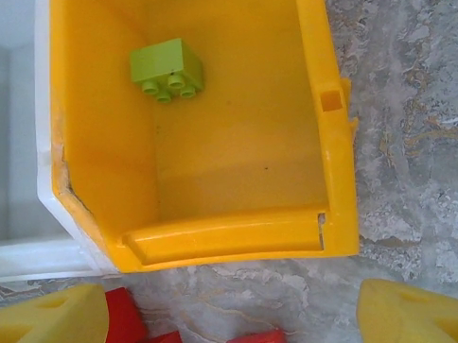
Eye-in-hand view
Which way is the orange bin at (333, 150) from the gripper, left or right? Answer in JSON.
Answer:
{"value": "right"}
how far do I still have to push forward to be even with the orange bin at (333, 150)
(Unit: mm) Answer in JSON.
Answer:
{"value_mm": 46}
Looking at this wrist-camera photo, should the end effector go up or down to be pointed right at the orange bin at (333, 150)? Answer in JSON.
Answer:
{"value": "up"}
